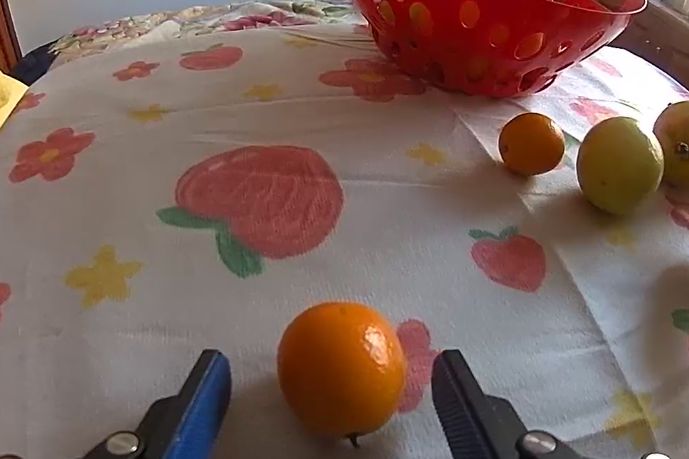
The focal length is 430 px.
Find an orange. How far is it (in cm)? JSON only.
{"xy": [341, 378], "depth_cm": 9.8}
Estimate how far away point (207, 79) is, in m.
0.266
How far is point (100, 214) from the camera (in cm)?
17.7
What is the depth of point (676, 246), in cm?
18.1
